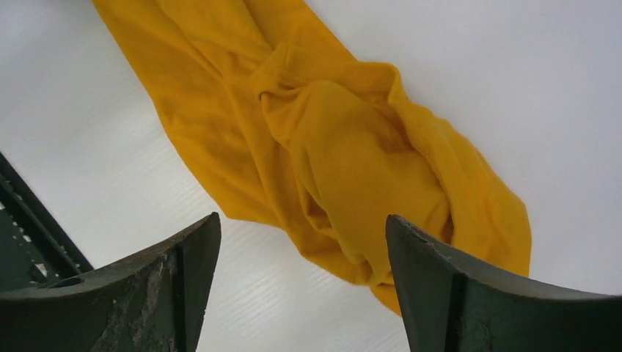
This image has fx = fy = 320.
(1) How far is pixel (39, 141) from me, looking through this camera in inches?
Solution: 10.0 in
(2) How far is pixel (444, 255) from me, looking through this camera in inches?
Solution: 3.8 in
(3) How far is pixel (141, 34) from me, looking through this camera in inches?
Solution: 9.8 in
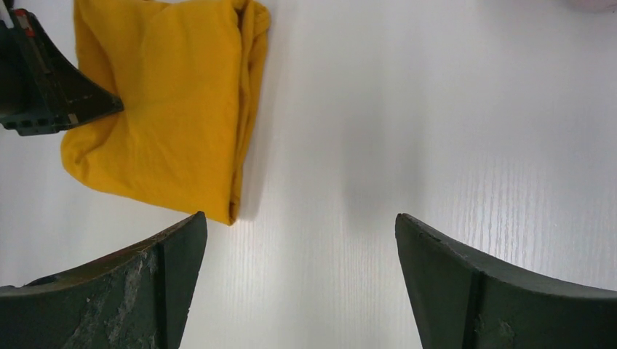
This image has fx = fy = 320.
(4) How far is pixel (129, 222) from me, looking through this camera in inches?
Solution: 14.6 in
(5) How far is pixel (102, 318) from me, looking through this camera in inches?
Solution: 2.8 in
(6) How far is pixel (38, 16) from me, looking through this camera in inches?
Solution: 17.0 in
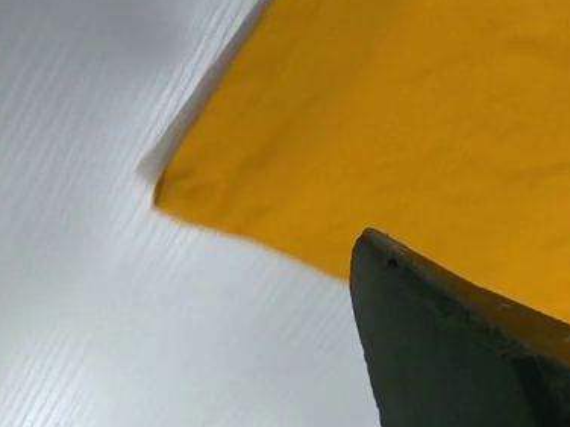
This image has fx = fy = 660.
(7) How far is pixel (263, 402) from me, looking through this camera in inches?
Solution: 11.1 in
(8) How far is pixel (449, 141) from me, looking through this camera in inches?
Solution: 9.7 in
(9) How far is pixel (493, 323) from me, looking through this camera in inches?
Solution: 3.9 in
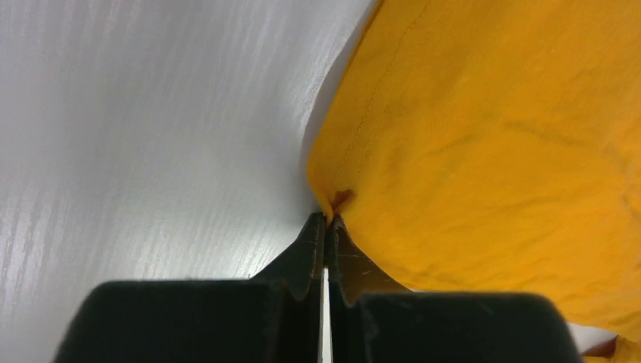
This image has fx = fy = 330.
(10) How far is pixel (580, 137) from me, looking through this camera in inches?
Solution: 6.2 in
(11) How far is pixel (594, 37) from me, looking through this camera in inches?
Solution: 5.1 in
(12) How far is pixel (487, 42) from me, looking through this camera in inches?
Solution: 4.9 in
